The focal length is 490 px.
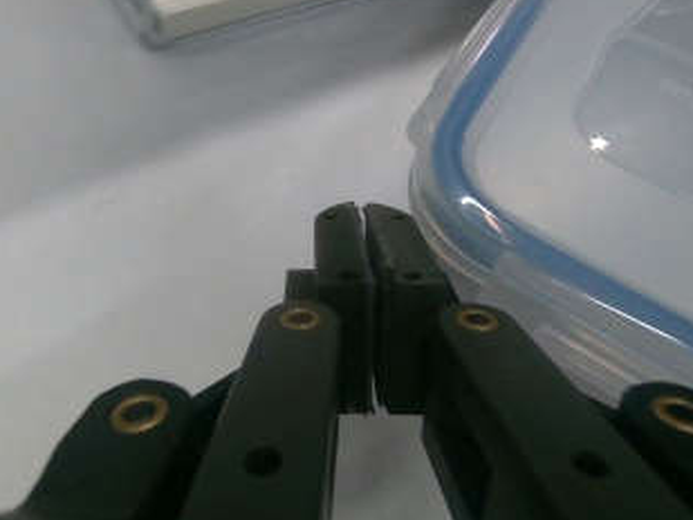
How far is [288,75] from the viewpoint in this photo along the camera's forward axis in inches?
6.86

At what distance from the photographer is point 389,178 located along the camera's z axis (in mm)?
161

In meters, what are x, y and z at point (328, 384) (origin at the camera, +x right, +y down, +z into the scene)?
(-0.002, 0.016, 0.064)

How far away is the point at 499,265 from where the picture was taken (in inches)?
5.49

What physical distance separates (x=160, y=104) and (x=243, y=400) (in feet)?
0.427

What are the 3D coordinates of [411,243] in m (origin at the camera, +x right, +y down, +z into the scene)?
(0.013, -0.003, 0.097)

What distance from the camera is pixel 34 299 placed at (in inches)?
4.83

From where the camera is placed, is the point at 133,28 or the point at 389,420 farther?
the point at 133,28

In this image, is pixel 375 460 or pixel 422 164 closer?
pixel 375 460

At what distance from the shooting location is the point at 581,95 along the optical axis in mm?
192

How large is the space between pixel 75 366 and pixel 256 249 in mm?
55

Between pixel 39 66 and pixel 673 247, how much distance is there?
222mm

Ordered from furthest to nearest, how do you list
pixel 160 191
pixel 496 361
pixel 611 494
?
pixel 160 191
pixel 496 361
pixel 611 494

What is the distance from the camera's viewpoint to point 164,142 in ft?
0.499

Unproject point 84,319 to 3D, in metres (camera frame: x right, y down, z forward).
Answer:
(-0.068, 0.015, 0.123)

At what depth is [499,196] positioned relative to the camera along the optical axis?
0.532 ft

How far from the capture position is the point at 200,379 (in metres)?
0.121

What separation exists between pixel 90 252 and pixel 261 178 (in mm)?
54

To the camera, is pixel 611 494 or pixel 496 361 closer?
pixel 611 494

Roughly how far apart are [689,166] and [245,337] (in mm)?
174

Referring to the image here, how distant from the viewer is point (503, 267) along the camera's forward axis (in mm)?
139

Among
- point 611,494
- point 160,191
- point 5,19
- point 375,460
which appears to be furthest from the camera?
point 5,19

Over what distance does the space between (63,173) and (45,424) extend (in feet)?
0.238
